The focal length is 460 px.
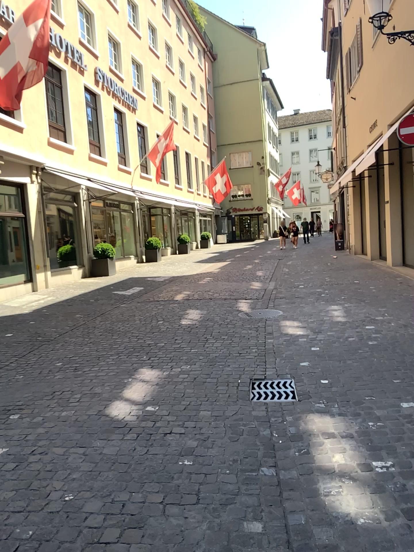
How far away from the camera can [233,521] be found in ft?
6.93

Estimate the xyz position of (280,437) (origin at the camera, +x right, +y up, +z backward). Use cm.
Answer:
(46, -104, -294)

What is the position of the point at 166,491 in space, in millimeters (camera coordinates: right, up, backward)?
(-215, -1116, -2365)

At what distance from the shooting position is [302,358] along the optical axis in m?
4.64

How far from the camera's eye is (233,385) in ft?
13.0

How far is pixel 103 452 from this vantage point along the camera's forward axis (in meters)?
2.82

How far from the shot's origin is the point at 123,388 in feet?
13.1

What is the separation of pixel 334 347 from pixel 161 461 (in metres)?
2.73

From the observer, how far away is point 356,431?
2.94 metres

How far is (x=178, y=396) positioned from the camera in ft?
12.3

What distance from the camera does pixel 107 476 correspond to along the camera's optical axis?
254 cm

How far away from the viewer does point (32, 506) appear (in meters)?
2.28

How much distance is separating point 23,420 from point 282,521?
7.10 ft

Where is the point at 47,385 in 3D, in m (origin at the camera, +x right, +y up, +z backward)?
(-1.45, -1.01, -4.17)

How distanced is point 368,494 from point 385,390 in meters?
1.49
